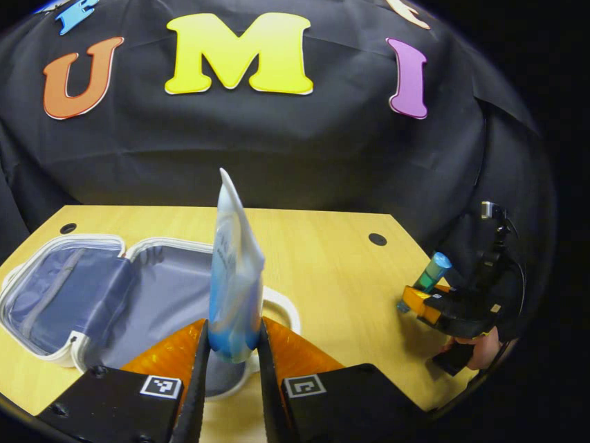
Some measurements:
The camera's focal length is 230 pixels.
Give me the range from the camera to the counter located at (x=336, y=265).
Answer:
45.9cm
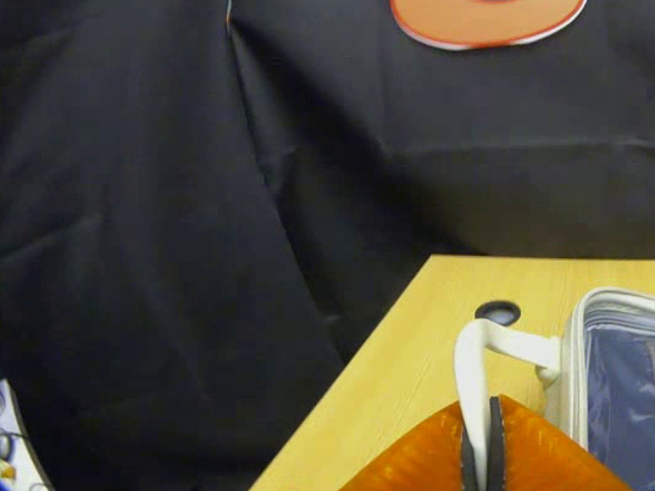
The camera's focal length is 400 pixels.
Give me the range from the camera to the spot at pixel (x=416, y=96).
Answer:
48.2cm
